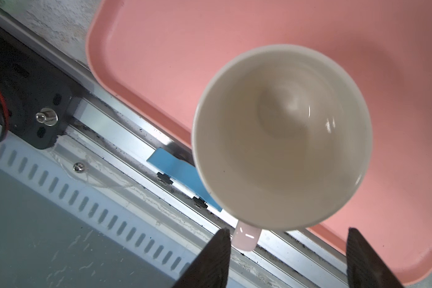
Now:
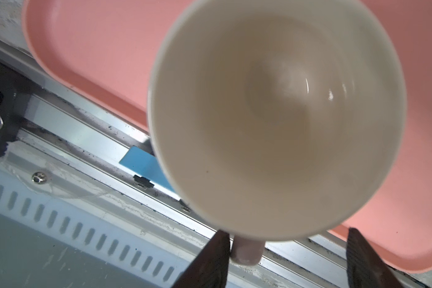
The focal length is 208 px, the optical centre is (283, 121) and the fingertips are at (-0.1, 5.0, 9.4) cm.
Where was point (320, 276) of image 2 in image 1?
[310, 280]
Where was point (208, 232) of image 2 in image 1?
[213, 228]
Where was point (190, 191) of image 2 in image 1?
[215, 185]
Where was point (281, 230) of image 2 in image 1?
[278, 221]
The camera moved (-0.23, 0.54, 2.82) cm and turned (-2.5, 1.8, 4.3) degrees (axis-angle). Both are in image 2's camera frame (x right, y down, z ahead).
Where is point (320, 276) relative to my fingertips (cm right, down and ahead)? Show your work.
In image 1: (310, 280)
Lens distortion: small
Corrected for the turn = (310, 280) rotated by (2.5, -1.8, -4.3) degrees = (314, 263)
Shift in y = 263 - 276 = -13 px
Pixels from centre = 263 - 121 = 142 px
Depth = (focal length * move down - pixels from centre * move ahead) / shift = (208 * 0.54 - 142 * 2.82) / (-13) = (112.32 - 400.44) / (-13) = -288.12 / (-13) = 22.2 cm
Right of the camera: about 4.0 cm
Down from the camera: about 15.4 cm
From the fingertips = (right, down, depth) - fingertips = (4.0, 15.4, 22.2) - (-0.1, 5.0, 9.4) = (4.1, 10.4, 12.8) cm
Would closing now pinch that exact spot? no
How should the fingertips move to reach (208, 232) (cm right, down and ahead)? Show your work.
In image 1: (213, 228)
Lens distortion: small
Corrected for the turn = (213, 228) rotated by (2.5, -1.8, -4.3) degrees = (215, 223)
Shift in y = 223 - 232 = -9 px, too small to triangulate
Depth by eye: about 19.5 cm
Right of the camera: about -7.0 cm
Down from the camera: about 9.6 cm
From the fingertips = (right, down, depth) - fingertips = (-7.0, 9.6, 19.5) - (-0.1, 5.0, 9.4) = (-6.9, 4.6, 10.1) cm
Would closing now pinch that exact spot? no
